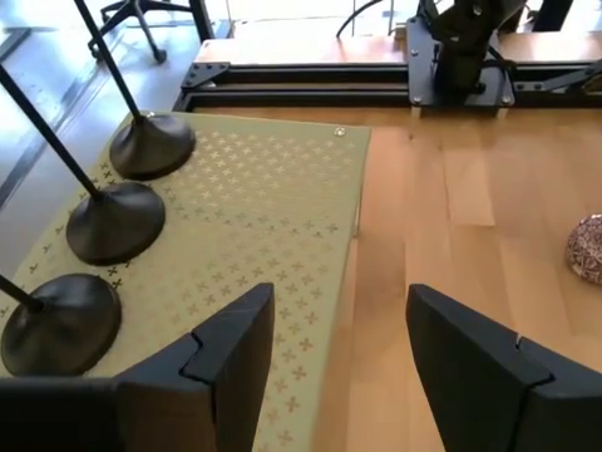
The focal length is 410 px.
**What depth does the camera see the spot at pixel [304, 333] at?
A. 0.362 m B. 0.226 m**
B. 0.226 m

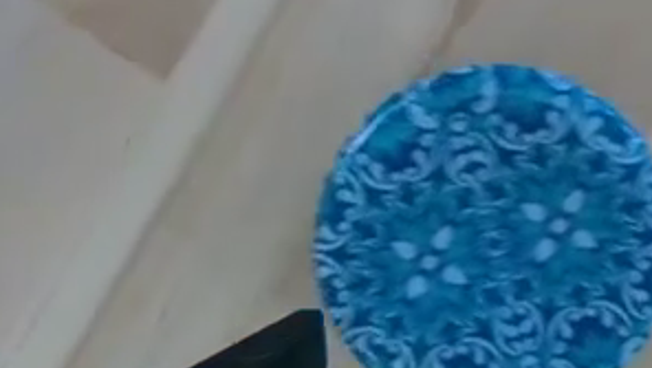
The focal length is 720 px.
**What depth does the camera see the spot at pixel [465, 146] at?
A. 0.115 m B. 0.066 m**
A. 0.115 m

